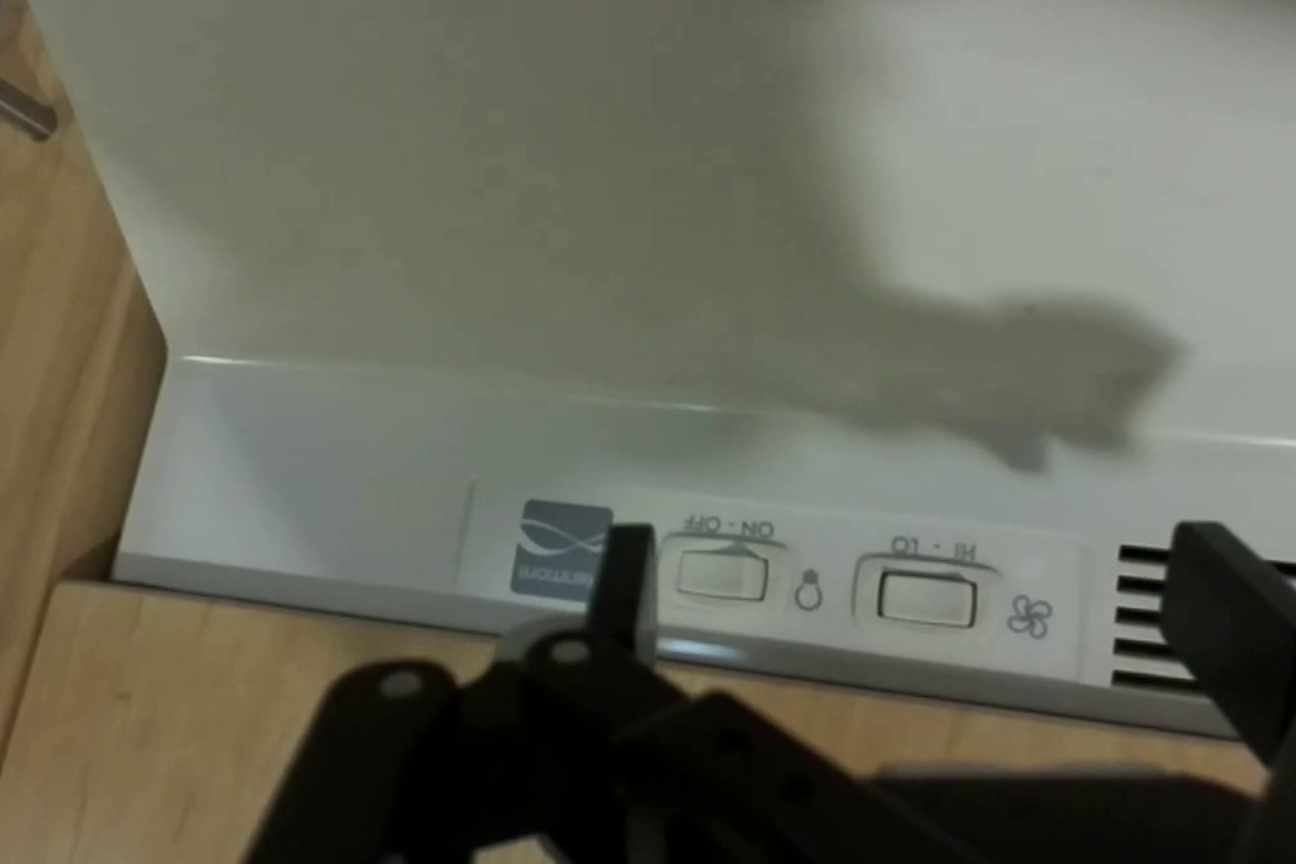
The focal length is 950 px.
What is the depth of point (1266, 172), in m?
0.152
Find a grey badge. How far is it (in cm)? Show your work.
Pixel: (552, 551)
Edge pixels: (553, 598), (567, 503)
Apparent span = √((567 − 553)² + (598 − 503)²) = 96 px
Real span ≈ 2.3 cm
Depth = focal length × real span / apparent span = 950 × 2.3 / 96 = 22.8 cm
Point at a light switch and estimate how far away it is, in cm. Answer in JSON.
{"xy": [723, 573], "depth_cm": 21.8}
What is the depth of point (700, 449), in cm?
22.5
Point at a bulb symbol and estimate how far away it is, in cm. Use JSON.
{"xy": [807, 590], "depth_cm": 21.4}
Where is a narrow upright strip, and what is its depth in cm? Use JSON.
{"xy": [838, 477], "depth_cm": 21.7}
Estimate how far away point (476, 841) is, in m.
0.115
